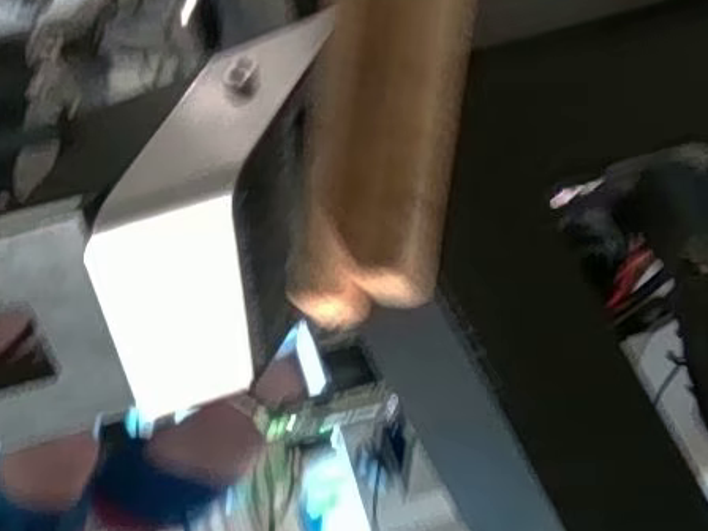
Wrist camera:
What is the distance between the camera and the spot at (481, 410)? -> About 31.0 cm from the camera.
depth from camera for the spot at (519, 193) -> The spot at (519, 193) sits about 33.4 cm away.
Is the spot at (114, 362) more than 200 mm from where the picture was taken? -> Yep
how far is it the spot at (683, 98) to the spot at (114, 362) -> About 23.1 cm, straight-line.
